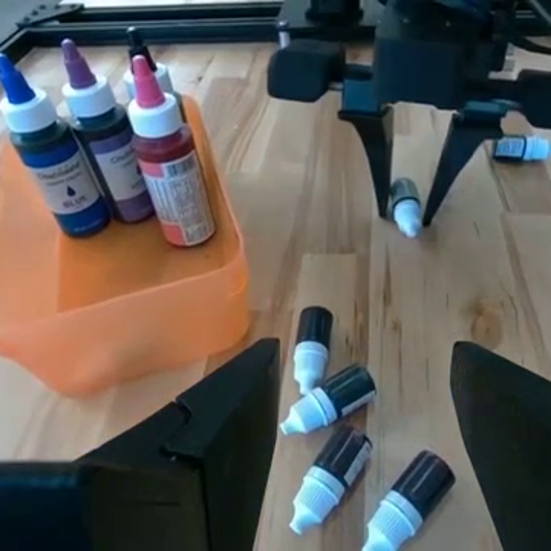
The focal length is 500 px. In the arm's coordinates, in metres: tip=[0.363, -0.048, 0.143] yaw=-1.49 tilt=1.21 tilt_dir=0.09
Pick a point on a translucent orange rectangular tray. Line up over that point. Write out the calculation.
Translucent orange rectangular tray: at (51, 331)
Spot straight below the gripper: below the image
Offset right in the image ≈ -0.137 m
Offset up in the image ≈ 0.080 m
Image right, in the arm's axes = (cos(yaw), sin(yaw)) = (cos(-1.49), sin(-1.49)) = (0.081, -0.997)
Image up, in the arm's axes = (-sin(yaw), cos(yaw)) = (0.997, 0.081)
Move = offset right × image right + offset up × image up = -0.137 × (0.081, -0.997) + 0.080 × (0.997, 0.081) = (0.069, 0.143) m
Goal = tip + move = (0.363, -0.048) + (0.069, 0.143) = (0.432, 0.095) m
Distance to move = √(0.069² + 0.143²) = 0.159 m
Lined up before moving (within 0.02 m)? 0.159 ≥ 0.02, so no
